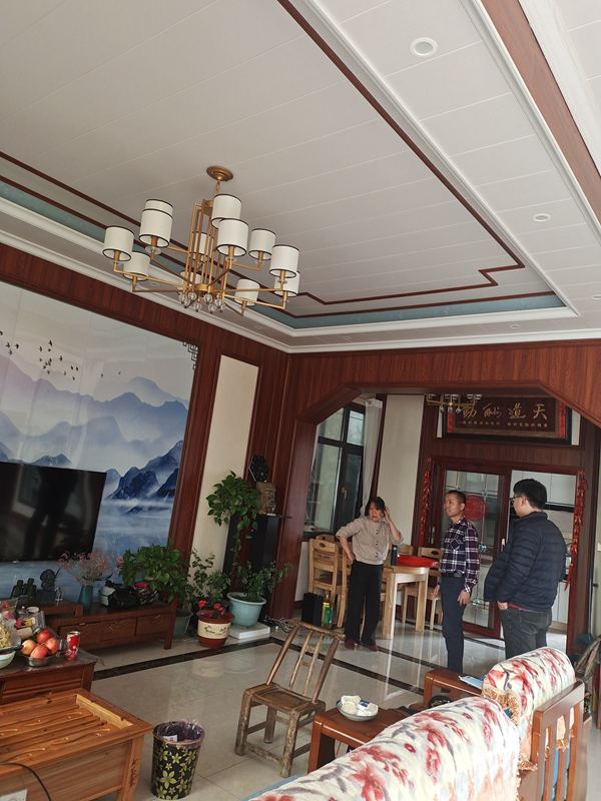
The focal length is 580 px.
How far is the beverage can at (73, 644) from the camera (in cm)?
305.6
